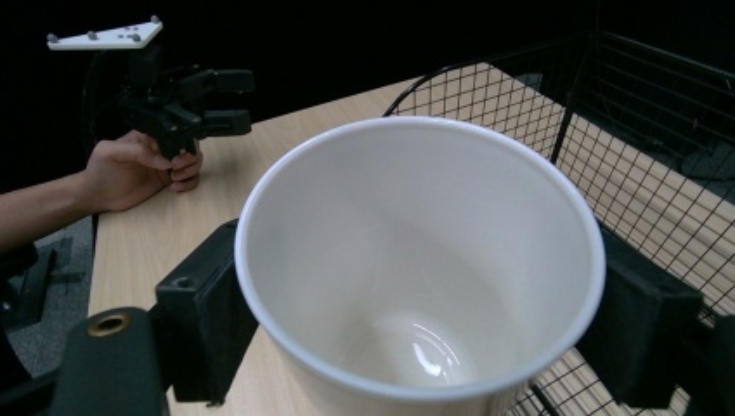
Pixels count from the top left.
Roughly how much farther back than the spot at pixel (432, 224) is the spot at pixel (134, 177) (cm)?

30.5 centimeters

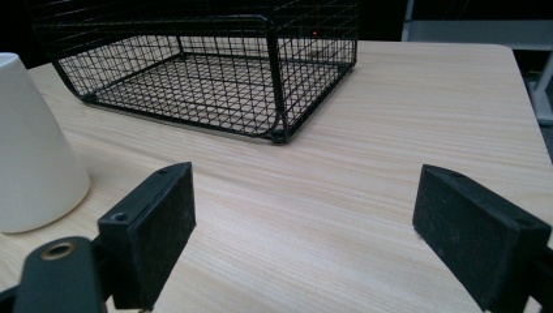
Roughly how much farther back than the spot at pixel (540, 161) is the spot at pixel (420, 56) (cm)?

18.8 centimeters

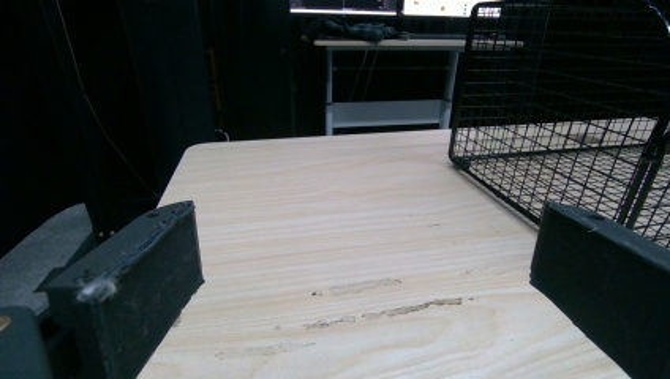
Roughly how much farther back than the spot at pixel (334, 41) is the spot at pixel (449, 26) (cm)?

28.0 centimeters

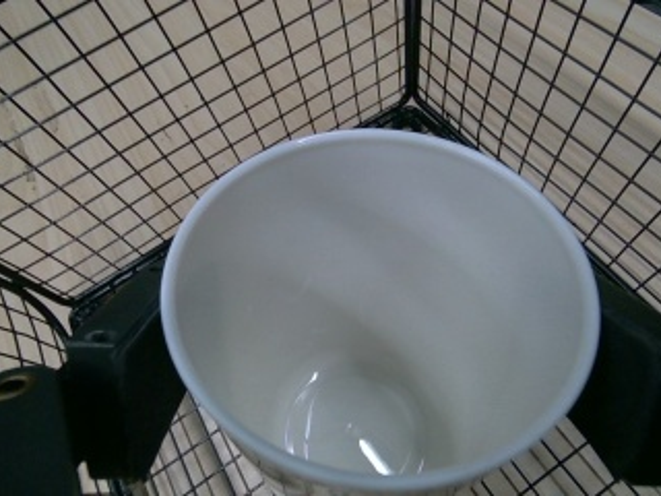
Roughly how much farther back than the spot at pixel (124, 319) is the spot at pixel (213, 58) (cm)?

21.3 centimeters

